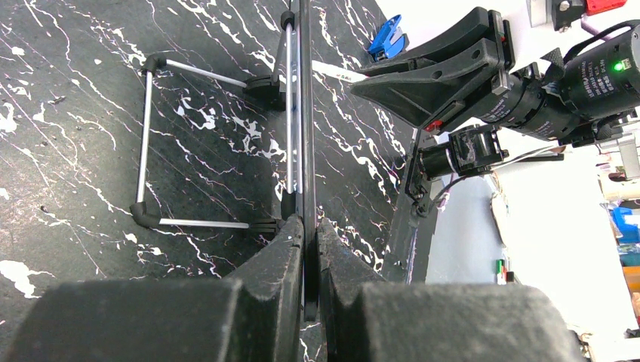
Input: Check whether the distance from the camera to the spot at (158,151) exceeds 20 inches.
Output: No.
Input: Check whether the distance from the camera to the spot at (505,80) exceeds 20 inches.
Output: No.
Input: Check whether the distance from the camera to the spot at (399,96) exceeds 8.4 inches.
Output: Yes.
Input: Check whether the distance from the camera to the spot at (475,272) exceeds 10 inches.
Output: Yes.
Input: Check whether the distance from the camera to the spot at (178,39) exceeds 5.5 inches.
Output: Yes.
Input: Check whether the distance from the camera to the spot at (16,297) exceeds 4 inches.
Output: Yes.
